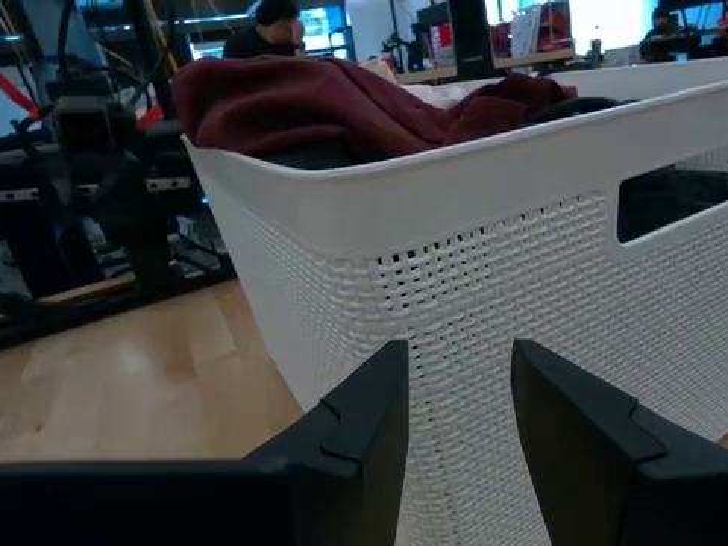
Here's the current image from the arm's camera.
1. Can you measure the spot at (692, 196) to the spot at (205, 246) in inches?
27.9 inches
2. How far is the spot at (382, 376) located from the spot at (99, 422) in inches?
18.0 inches
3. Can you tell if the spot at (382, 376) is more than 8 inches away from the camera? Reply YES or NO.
NO
